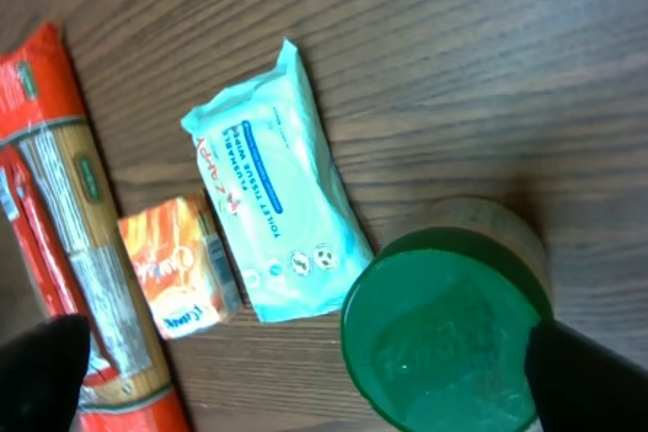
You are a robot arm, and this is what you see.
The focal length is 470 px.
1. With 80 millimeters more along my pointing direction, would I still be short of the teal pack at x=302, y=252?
yes
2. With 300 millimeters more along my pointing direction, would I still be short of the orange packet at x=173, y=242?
no
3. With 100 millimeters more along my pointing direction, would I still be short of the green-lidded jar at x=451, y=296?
no
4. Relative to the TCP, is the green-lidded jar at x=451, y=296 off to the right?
yes
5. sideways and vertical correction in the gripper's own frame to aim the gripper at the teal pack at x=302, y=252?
4 millimeters left, 64 millimeters down
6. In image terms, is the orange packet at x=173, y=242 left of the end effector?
yes
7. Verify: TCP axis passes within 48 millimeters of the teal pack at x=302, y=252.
no
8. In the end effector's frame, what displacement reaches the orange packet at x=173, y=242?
76 millimeters left, 74 millimeters down, 149 millimeters forward
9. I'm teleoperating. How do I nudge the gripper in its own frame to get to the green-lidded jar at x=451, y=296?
42 millimeters right, 23 millimeters down, 42 millimeters forward
